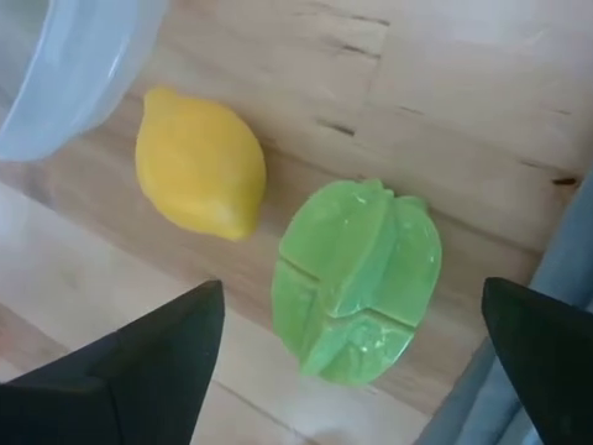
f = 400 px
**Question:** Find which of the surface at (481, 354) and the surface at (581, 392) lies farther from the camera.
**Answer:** The surface at (481, 354)

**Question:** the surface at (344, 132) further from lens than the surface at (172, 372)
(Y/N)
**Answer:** Y

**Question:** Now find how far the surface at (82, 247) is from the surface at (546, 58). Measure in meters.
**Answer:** 0.230 metres

